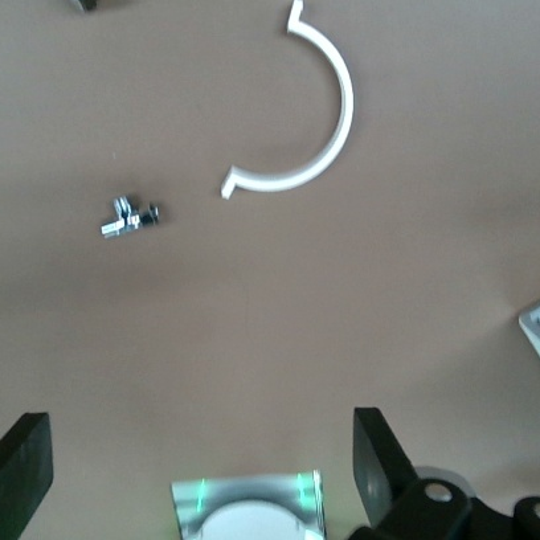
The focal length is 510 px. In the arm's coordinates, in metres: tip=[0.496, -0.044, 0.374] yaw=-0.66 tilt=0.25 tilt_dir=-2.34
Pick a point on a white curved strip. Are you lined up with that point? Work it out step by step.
White curved strip: at (242, 179)
Going straight down, the gripper lands at: (236, 167)
Error right in the picture ≈ 0.007 m
Error up in the picture ≈ -0.010 m
Picture right, in the arm's axes = (cos(yaw), sin(yaw)) = (cos(-0.66), sin(-0.66)) = (0.790, -0.613)
Picture up, in the arm's axes = (-sin(yaw), cos(yaw)) = (0.613, 0.790)
Move = error right × picture right + error up × picture up = 0.007 × (0.790, -0.613) + (-0.010) × (0.613, 0.790) = (-0.001, -0.012) m
Goal = tip + move = (0.496, -0.044) + (-0.001, -0.012) = (0.495, -0.056) m
Length of the move = √((-0.001)² + (-0.012)²) = 0.012 m
Lined up (within 0.02 m)? 0.012 < 0.02, so yes
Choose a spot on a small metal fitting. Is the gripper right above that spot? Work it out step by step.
Small metal fitting: at (131, 219)
Going straight down, the gripper lands at: (236, 167)
Error right in the picture ≈ -0.109 m
Error up in the picture ≈ -0.049 m
Picture right, in the arm's axes = (cos(yaw), sin(yaw)) = (cos(-0.66), sin(-0.66)) = (0.790, -0.613)
Picture up, in the arm's axes = (-sin(yaw), cos(yaw)) = (0.613, 0.790)
Move = error right × picture right + error up × picture up = -0.109 × (0.790, -0.613) + (-0.049) × (0.613, 0.790) = (-0.116, 0.028) m
Goal = tip + move = (0.496, -0.044) + (-0.116, 0.028) = (0.380, -0.016) m
Length of the move = √((-0.116)² + 0.028²) = 0.119 m
Lined up (within 0.02 m)? 0.119 ≥ 0.02, so no
